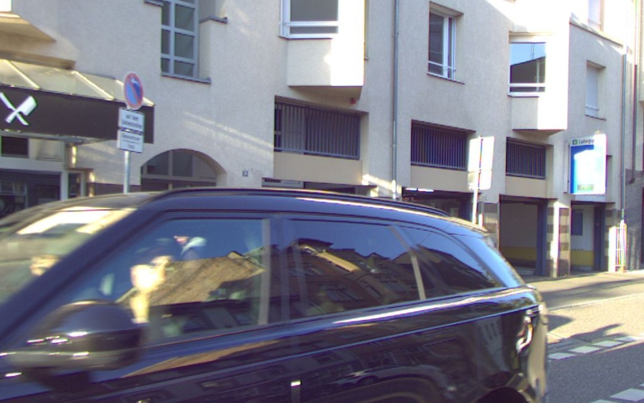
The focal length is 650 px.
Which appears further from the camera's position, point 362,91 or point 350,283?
point 362,91

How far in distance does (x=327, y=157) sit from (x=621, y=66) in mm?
13706

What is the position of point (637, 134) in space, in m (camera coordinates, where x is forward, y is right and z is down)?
(23.44, 10.70, -2.20)

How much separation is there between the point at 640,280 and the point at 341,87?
10.8 meters

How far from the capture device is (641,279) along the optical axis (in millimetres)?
18824

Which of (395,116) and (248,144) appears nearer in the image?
(248,144)

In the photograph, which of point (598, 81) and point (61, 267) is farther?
point (598, 81)

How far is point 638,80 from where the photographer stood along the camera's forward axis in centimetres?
2350

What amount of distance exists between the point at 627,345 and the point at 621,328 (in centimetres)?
165

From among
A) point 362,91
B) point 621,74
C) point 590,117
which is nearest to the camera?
point 362,91

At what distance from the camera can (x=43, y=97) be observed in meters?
7.86

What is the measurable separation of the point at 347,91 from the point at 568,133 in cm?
939

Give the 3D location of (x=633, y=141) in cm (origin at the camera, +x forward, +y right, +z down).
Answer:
(2320, 1046, -195)

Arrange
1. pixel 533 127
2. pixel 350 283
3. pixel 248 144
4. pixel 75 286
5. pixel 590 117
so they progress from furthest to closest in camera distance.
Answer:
pixel 590 117, pixel 533 127, pixel 248 144, pixel 350 283, pixel 75 286

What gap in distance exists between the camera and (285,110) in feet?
43.6

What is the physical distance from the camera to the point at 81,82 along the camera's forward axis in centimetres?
950

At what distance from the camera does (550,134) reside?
19281 millimetres

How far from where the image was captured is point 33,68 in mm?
8845

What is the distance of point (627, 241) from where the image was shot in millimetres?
22491

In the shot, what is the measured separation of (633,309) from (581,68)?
386 inches

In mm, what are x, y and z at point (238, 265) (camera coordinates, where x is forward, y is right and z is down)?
(3902, -508, 371)

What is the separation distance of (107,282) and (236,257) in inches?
32.8

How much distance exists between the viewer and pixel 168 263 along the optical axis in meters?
2.21
